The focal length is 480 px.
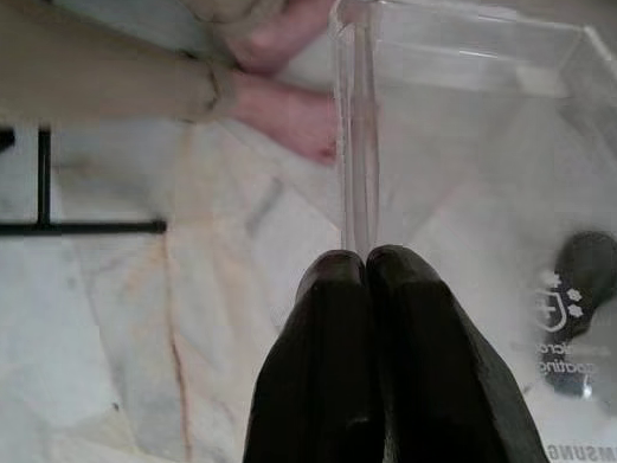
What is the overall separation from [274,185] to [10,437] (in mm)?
679

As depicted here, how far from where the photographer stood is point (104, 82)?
1.343 ft

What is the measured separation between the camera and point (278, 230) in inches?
27.00

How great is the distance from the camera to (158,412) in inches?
30.35

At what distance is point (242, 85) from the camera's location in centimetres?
59.4

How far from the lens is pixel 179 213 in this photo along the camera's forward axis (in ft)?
2.43

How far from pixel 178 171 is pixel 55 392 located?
454mm

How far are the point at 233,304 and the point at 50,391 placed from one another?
0.40 meters

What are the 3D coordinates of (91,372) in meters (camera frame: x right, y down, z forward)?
(-0.361, 0.235, 0.815)

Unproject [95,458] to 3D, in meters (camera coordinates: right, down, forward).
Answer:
(-0.357, 0.382, 0.821)

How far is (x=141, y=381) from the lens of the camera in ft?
2.56

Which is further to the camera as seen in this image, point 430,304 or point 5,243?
point 5,243

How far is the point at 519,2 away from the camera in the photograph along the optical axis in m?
0.58

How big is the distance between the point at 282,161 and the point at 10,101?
0.38 meters

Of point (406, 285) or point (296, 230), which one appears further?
point (296, 230)

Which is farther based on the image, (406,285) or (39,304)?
(39,304)

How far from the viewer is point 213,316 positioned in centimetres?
72.6
